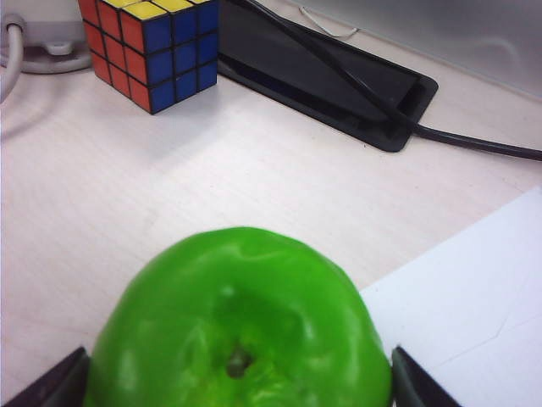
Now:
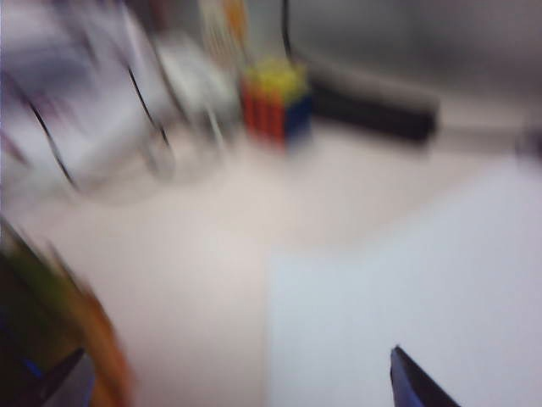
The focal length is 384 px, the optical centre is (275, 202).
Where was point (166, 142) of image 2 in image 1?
out of view
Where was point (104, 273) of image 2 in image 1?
out of view
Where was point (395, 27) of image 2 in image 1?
out of view
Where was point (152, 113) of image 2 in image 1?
out of view
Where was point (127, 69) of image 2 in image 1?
out of view
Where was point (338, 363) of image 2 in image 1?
out of view
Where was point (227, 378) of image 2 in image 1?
out of view
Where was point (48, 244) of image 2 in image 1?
out of view
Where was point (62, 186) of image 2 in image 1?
out of view
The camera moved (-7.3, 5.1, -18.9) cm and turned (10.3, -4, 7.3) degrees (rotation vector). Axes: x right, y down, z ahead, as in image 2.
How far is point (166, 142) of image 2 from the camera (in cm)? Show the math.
Match in image 1: out of view, so can't triangulate
Estimated depth ≈ 44.7 cm
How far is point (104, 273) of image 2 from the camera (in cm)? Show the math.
Match in image 1: out of view, so can't triangulate
Estimated depth ≈ 30.9 cm
